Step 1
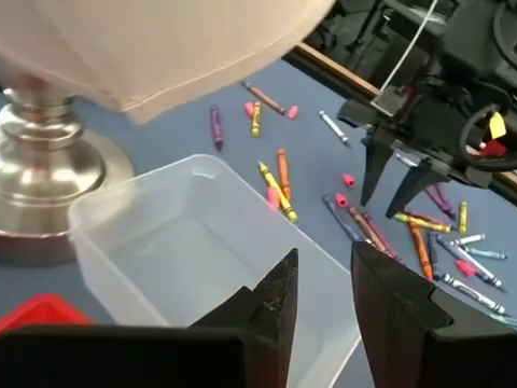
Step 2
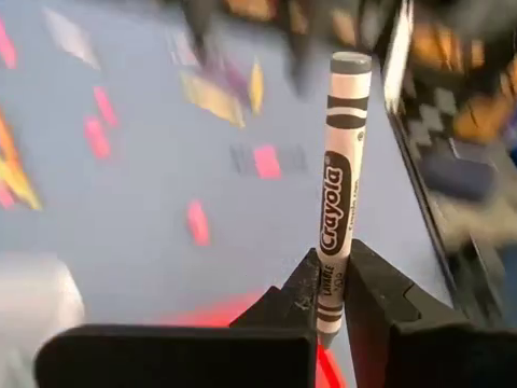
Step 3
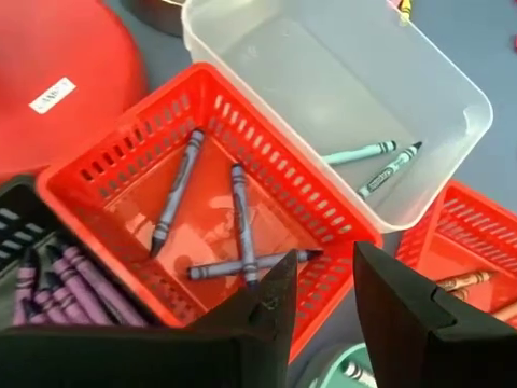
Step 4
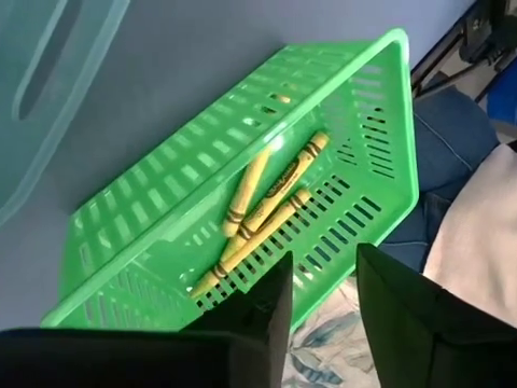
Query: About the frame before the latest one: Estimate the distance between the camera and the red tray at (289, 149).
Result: The camera is 201 millimeters from the red tray at (289, 149).
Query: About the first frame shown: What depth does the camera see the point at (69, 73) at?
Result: Its depth is about 152 millimeters.
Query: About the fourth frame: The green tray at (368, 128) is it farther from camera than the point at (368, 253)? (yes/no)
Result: Yes.
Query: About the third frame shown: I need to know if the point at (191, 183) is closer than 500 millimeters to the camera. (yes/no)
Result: Yes.
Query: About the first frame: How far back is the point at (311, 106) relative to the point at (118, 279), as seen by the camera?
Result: 404 millimeters more distance.
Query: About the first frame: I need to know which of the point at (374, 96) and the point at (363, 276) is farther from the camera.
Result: I think the point at (374, 96).
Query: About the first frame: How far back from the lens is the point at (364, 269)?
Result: It's roughly 85 millimeters from the lens.
